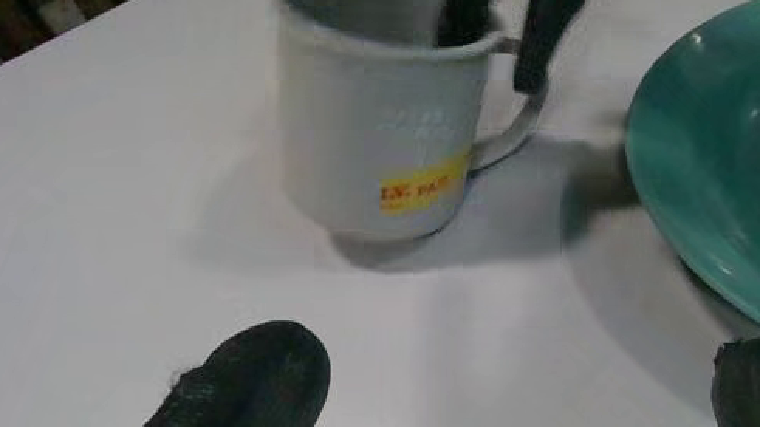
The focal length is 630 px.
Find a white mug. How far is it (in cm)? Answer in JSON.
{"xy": [378, 102], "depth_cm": 21.2}
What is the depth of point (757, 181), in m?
0.261
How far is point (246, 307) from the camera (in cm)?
26.1
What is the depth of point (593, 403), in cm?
21.0
